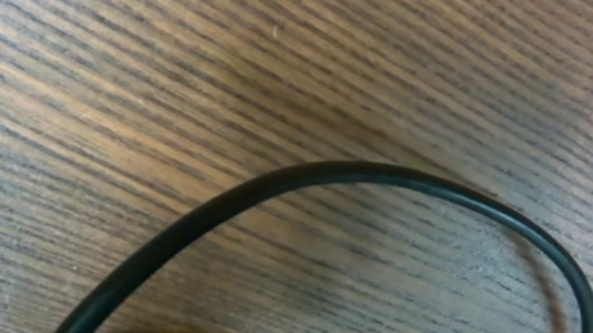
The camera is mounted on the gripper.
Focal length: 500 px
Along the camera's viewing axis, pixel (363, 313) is 0.114 meters out.
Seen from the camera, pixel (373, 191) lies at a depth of 0.106 meters.
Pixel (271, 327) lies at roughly 0.110 meters from the camera.
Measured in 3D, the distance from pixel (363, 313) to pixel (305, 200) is 0.032 meters.
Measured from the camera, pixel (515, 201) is 0.113 meters away.
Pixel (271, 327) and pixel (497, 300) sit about 0.054 meters from each other.
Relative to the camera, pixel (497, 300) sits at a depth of 0.119 meters.
